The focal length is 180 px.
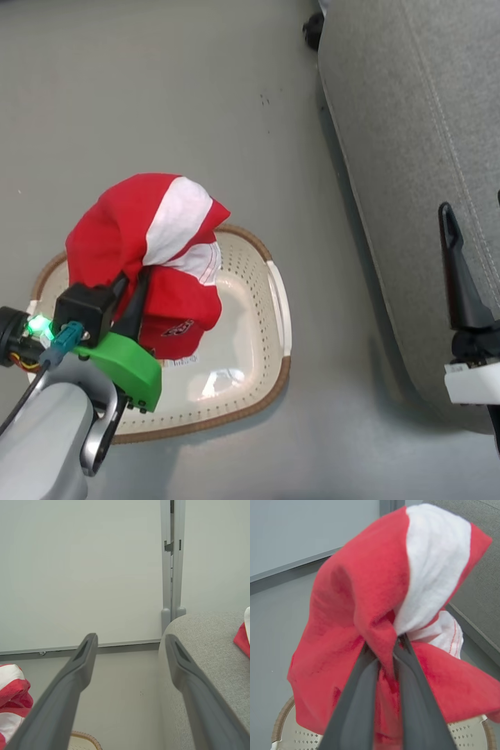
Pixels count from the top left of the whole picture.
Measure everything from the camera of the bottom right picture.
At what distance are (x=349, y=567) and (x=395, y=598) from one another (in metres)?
0.021

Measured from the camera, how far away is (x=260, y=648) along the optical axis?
51.6 centimetres

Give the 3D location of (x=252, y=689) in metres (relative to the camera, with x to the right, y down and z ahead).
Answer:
(-0.304, 0.162, 0.454)

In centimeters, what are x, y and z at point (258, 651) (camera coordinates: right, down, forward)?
(-32.5, 7.5, 51.1)

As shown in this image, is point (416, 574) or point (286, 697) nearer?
point (416, 574)

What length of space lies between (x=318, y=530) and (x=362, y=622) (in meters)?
0.617

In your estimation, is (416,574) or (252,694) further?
(252,694)

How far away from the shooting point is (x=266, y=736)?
0.399 meters

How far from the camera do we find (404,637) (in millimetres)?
84

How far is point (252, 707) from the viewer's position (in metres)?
0.432

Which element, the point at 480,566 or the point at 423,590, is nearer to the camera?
the point at 423,590

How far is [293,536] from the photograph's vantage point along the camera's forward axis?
0.550m

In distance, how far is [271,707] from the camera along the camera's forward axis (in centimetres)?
43.1

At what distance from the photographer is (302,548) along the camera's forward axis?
1.936 feet

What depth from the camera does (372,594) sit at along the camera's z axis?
0.215 ft

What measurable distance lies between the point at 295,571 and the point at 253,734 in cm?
54.1

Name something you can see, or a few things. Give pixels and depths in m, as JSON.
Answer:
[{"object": "basket", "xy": [470, 733], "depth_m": 0.288}, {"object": "fabric", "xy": [367, 601], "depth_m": 0.066}]

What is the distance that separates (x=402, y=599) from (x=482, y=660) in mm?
502
